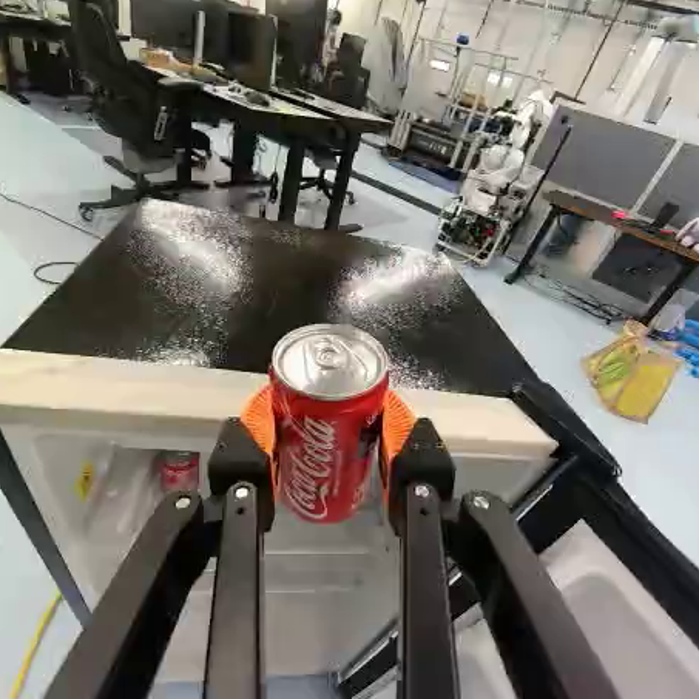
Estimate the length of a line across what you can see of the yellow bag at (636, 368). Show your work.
Actual size: about 33.8 cm
Opposite edges: (603, 402), (656, 349)
Size in pixels = sqrt((656 - 603)^2 + (402 - 349)^2) = 75 px
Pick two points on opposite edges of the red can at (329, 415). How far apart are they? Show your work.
Actual size: about 8.3 cm
Opposite edges: (329, 324), (329, 522)
Size in pixels = 522 - 324 = 198 px
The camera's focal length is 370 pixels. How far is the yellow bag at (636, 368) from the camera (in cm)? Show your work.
Depth = focal length * actual size / size in pixels = 370 * 33.8 / 75 = 166.7 cm
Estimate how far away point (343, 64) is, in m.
2.53
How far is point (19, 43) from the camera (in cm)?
367.5
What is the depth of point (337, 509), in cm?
15.4
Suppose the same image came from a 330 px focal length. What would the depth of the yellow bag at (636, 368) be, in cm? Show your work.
Depth = focal length * actual size / size in pixels = 330 * 33.8 / 75 = 148.7 cm
